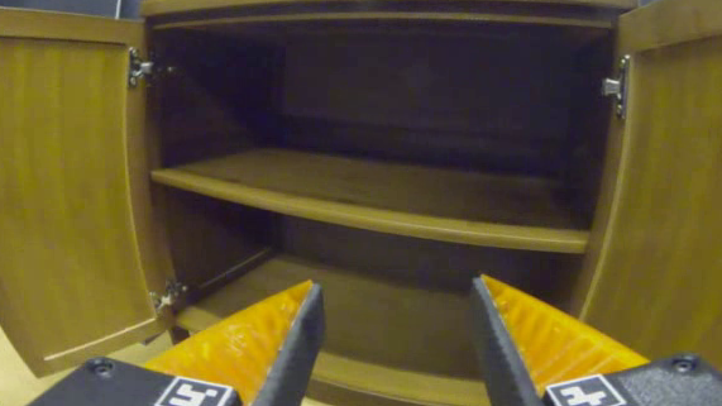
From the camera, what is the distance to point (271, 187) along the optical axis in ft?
1.634

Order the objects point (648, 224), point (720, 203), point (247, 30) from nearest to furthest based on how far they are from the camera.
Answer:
point (720, 203)
point (648, 224)
point (247, 30)

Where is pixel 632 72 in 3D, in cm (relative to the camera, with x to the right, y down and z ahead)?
(21.0, -10.4, 24.6)

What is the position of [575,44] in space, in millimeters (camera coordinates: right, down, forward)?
(252, -200, 390)

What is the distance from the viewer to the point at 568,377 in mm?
85

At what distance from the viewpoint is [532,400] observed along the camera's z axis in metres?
0.078

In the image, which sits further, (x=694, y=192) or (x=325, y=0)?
(x=325, y=0)

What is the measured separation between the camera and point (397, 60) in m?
0.658

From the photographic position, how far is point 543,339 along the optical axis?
0.350 feet

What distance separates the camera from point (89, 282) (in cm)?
41.9

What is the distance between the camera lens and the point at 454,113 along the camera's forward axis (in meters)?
0.672

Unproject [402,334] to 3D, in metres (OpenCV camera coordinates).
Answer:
(0.065, 0.252, 0.645)

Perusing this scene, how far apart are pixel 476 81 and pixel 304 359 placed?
633 millimetres

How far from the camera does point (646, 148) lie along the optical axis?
0.231m

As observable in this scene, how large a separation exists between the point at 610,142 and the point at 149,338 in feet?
2.219

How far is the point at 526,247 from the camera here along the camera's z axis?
372 millimetres

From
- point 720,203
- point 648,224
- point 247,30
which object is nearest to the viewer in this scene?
point 720,203

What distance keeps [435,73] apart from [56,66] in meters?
0.578

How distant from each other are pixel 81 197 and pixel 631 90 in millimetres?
563

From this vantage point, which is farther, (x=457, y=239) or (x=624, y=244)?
(x=457, y=239)

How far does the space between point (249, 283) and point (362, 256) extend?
24.2 cm

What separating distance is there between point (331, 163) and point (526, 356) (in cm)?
55.1
